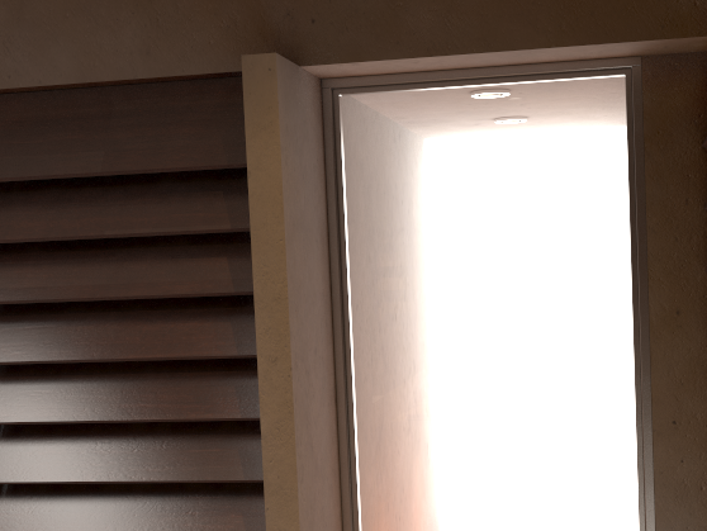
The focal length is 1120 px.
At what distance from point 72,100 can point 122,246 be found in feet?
1.63

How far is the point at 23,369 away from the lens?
3.64 metres

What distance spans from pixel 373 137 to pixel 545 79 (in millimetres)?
576

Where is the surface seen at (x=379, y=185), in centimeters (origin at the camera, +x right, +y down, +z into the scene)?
(9, -26, 364)

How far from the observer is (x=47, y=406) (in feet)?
11.6

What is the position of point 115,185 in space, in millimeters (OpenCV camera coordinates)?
(-736, -246, 3553)

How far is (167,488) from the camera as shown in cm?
353

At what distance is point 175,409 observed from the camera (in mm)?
3446

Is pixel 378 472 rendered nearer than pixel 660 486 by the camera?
No

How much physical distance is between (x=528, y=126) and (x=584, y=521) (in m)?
1.27

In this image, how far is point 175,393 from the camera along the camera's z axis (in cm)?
347

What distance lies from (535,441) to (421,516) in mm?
451

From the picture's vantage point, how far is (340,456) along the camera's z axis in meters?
3.66

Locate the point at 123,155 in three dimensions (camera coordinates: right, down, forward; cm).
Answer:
(-70, -33, 348)

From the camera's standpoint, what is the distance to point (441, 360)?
361 cm

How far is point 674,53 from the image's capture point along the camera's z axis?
3.40 m

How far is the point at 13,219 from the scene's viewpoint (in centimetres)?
357

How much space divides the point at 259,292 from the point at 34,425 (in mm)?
983

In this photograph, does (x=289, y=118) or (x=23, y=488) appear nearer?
(x=289, y=118)

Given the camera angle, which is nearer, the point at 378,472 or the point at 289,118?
the point at 289,118

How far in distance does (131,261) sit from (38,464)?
2.33 ft
